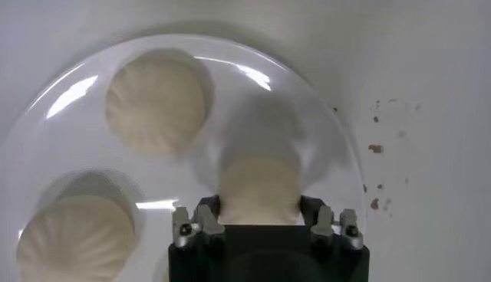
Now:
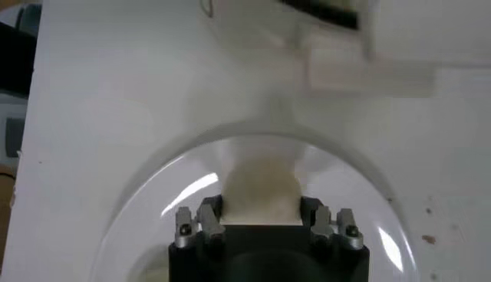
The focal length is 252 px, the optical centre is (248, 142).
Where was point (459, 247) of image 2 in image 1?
[405, 154]
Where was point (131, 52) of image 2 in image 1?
out of view
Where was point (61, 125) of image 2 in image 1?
out of view
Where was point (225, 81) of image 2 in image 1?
out of view
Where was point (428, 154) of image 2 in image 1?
[375, 56]
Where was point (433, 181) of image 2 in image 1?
[380, 86]
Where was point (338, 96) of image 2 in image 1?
out of view
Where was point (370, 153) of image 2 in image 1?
[312, 57]
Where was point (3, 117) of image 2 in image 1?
out of view
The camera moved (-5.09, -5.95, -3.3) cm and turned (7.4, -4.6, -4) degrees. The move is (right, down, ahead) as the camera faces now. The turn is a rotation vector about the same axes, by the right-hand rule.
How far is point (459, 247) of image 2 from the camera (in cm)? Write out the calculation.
Same point in image 1: (405, 154)
Lens distortion: small
Corrected for the turn = (405, 154) rotated by (-7.4, 4.6, 4) degrees = (435, 201)
Parallax in y = 201 - 247 = -46 px
Pixels from centre = 201 - 142 = 59 px
Depth = (focal length * move down - pixels from centre * move ahead) / parallax = (252 * (-5.95) - 59 * (-3.3)) / (-46) = (-1499.4 - (-194.7)) / (-46) = -1304.7 / (-46) = 28.4 cm
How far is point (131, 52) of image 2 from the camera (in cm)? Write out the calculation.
Same point in image 1: out of view, so can't triangulate
Depth by eye ~ 28.8 cm
